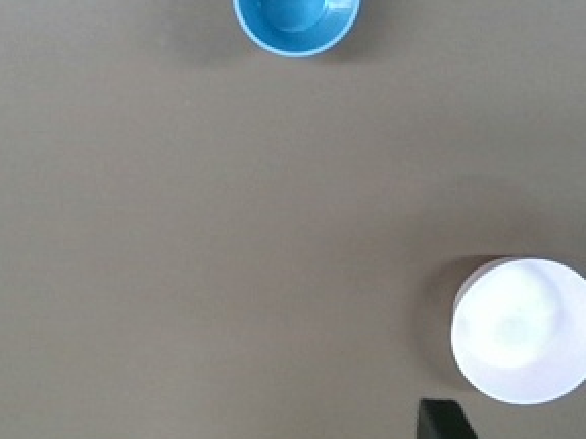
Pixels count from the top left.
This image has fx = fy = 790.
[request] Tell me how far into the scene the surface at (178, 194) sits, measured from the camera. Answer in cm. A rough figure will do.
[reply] 64cm, roughly.
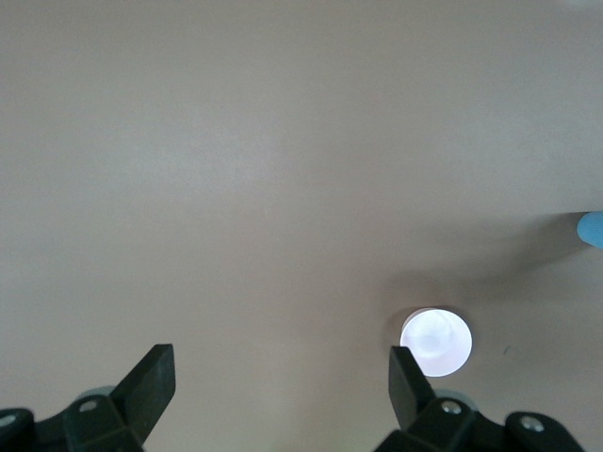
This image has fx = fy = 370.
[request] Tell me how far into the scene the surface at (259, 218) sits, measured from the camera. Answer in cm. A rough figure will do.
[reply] 64cm, roughly.
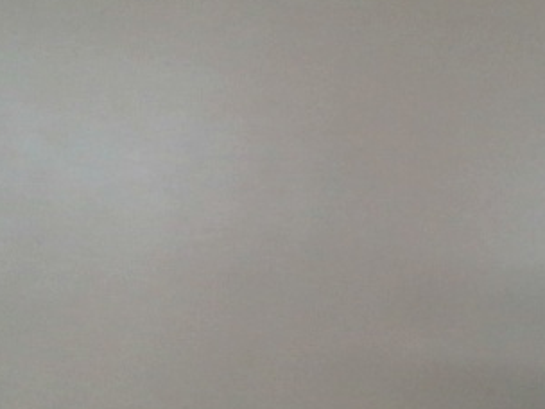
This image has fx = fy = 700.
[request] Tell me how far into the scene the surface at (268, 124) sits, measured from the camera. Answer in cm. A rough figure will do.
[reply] 60cm, roughly.
